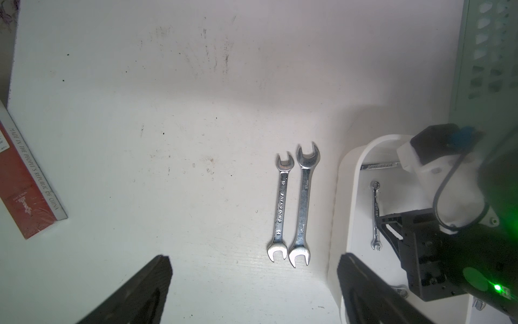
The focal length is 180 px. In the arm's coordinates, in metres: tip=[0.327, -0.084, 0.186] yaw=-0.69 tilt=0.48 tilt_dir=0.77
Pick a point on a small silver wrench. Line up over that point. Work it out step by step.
Small silver wrench: pixel (375, 185)
Where the gripper would land: (250, 196)
Offset right in the image: about 0.192 m
Offset up in the image: about 0.014 m
Image right, in the arm's axes = (cos(yaw), sin(yaw)) = (cos(-0.69), sin(-0.69)) = (0.771, -0.637)
Image up, in the arm's axes = (-sin(yaw), cos(yaw)) = (0.637, 0.771)
Move = offset right * image right + offset up * image up = 0.192 * (0.771, -0.637) + 0.014 * (0.637, 0.771) = (0.157, -0.112) m
New position = tip + move = (0.327, -0.084) + (0.157, -0.112) = (0.484, -0.196) m
Length of the move = sqrt(0.157^2 + (-0.112)^2) = 0.193 m
Lined up already (within 0.02 m)? 0.193 >= 0.02, so no
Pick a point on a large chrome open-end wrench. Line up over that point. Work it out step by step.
Large chrome open-end wrench: pixel (308, 161)
Where the gripper would land: (250, 196)
Offset right in the image: about 0.087 m
Offset up in the image: about 0.050 m
Image right, in the arm's axes = (cos(yaw), sin(yaw)) = (cos(-0.69), sin(-0.69)) = (0.771, -0.637)
Image up, in the arm's axes = (-sin(yaw), cos(yaw)) = (0.637, 0.771)
Move = offset right * image right + offset up * image up = 0.087 * (0.771, -0.637) + 0.050 * (0.637, 0.771) = (0.099, -0.017) m
New position = tip + move = (0.327, -0.084) + (0.099, -0.017) = (0.426, -0.101) m
Length of the move = sqrt(0.099^2 + (-0.017)^2) = 0.100 m
Lined up already (within 0.02 m)? 0.100 >= 0.02, so no
